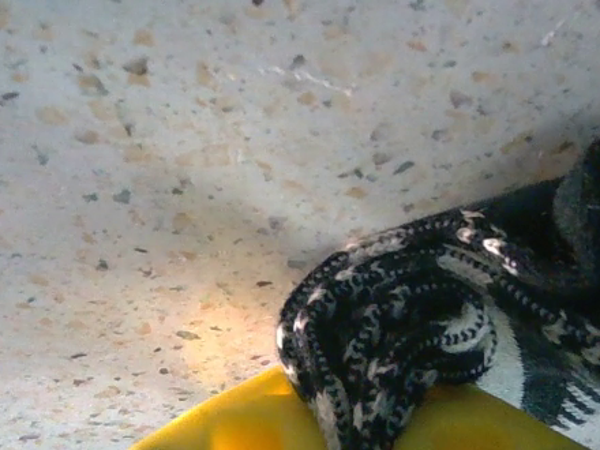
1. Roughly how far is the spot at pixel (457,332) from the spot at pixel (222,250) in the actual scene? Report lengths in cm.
3.7 cm
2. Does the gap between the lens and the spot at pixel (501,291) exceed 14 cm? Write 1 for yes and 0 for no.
0
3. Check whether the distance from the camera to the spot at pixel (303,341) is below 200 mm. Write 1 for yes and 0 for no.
1
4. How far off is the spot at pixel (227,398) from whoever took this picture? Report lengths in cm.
7.9 cm
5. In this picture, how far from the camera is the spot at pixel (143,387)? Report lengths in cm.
11.3 cm
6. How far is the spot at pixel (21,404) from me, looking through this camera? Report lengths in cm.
11.2 cm
